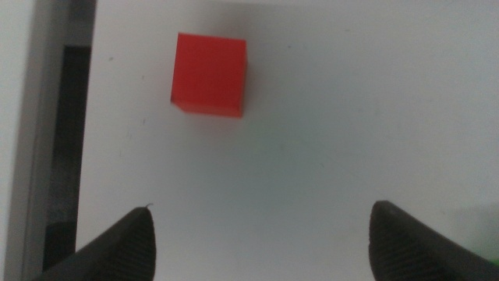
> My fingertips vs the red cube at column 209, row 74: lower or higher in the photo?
lower
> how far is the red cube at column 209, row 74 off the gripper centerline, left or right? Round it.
left 3 centimetres
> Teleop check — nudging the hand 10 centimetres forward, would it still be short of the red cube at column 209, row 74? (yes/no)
yes
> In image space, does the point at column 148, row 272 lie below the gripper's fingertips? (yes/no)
yes
